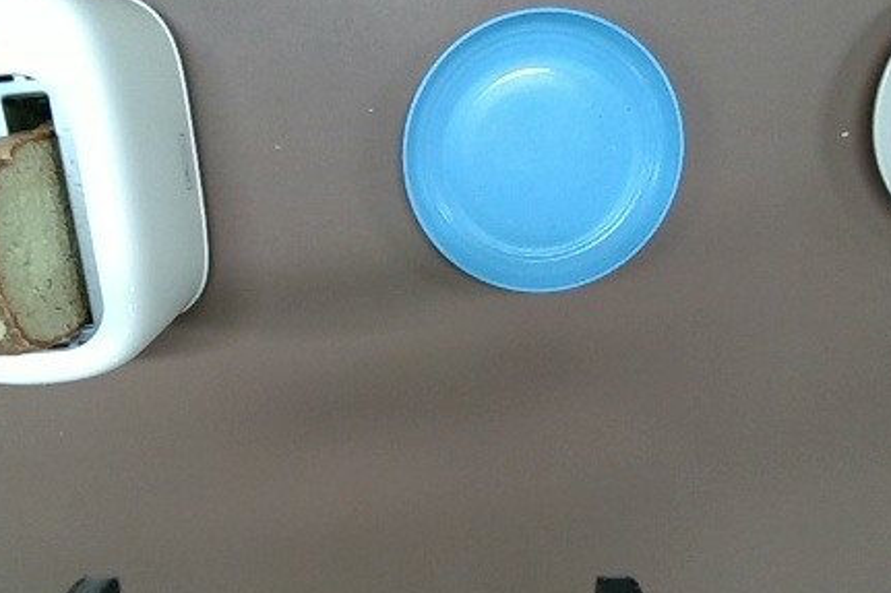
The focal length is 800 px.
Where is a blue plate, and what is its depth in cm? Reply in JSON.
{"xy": [544, 139], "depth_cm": 57.9}
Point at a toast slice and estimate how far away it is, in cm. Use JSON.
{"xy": [13, 226], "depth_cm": 39.1}
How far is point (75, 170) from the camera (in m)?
0.429
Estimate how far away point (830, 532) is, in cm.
67.2
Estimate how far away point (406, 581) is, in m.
0.678
